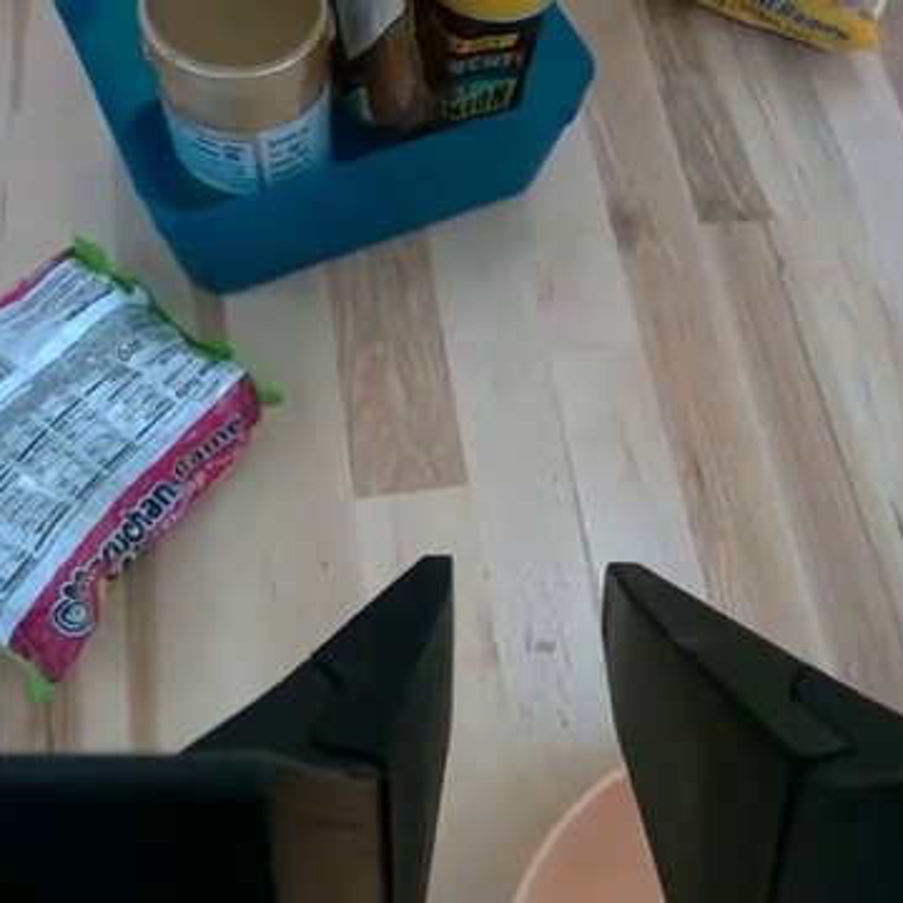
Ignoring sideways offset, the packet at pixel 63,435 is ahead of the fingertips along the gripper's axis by 15.6 centimetres.
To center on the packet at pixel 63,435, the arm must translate left.
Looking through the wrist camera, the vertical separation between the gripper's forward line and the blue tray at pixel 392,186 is 4.2 centimetres up.
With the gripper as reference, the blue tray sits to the left.
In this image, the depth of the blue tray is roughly 32.2 centimetres.
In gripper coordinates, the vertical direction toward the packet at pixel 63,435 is down.
